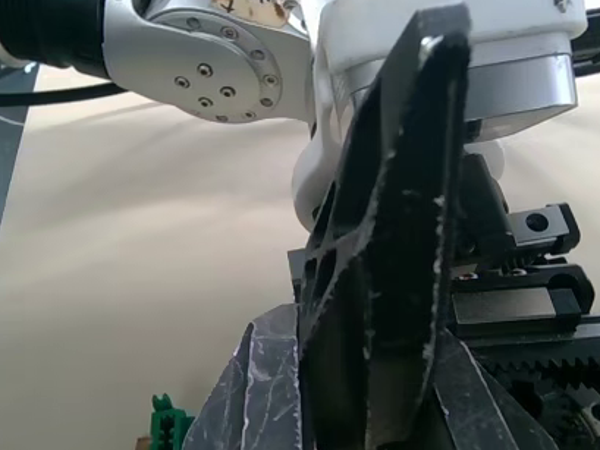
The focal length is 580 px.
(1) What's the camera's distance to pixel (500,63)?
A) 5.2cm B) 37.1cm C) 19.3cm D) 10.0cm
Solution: D
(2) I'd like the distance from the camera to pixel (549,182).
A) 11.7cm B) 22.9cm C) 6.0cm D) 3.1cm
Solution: B
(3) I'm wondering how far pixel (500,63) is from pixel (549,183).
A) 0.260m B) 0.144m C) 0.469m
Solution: B
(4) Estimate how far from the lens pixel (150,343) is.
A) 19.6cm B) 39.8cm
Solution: A
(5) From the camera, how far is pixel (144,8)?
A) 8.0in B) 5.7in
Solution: A
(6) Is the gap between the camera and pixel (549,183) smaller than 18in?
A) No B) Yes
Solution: B
